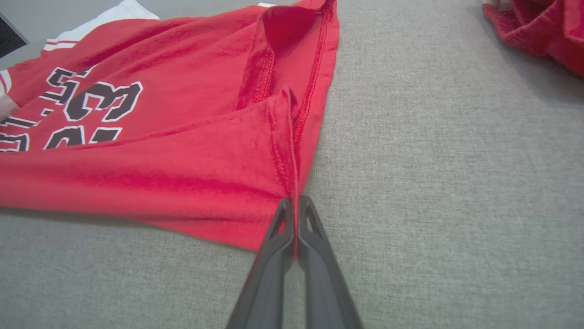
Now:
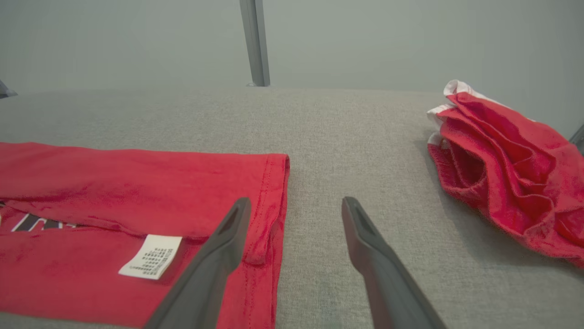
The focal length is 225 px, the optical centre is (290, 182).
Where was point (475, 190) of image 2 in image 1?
[546, 15]
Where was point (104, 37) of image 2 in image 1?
out of view
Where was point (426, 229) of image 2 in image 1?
[485, 76]
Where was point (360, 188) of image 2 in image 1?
[407, 47]
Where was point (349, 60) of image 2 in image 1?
out of view
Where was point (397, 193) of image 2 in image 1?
[450, 49]
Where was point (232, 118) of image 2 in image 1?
hidden
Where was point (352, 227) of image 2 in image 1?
on the gripper
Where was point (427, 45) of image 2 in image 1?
out of view
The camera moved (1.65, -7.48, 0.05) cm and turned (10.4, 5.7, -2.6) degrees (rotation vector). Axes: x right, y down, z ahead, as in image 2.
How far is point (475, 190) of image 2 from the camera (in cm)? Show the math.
Match in image 1: (546, 15)
Lens distortion: too large to triangulate
Estimated depth ~ 15.6 cm
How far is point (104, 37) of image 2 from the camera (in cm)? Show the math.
Match in image 1: out of view, so can't triangulate
Estimated depth ~ 65.2 cm
